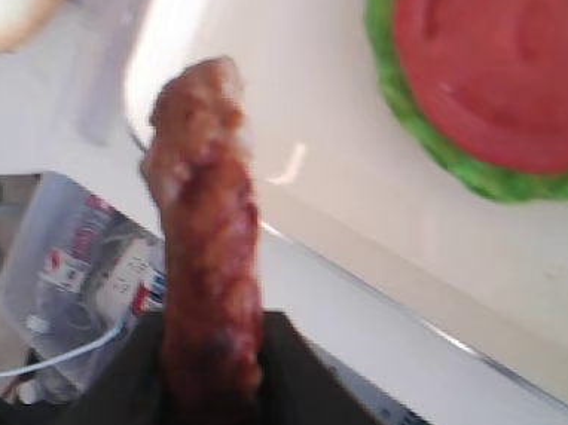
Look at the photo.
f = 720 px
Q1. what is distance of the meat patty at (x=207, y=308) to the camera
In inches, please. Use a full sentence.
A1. The meat patty at (x=207, y=308) appears at a camera distance of 3.7 in.

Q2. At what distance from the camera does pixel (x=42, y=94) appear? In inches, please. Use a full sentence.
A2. Pixel (x=42, y=94) is at a depth of 13.0 in.

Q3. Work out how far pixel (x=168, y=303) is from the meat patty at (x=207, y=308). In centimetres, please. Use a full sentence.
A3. Pixel (x=168, y=303) and the meat patty at (x=207, y=308) are 0.7 cm apart.

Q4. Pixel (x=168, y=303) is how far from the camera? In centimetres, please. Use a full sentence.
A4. Seen from the camera, pixel (x=168, y=303) lies at a depth of 9.7 cm.

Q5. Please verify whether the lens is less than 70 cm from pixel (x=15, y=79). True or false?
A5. true

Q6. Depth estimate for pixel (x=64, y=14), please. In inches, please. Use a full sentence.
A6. The depth of pixel (x=64, y=14) is 12.5 in.

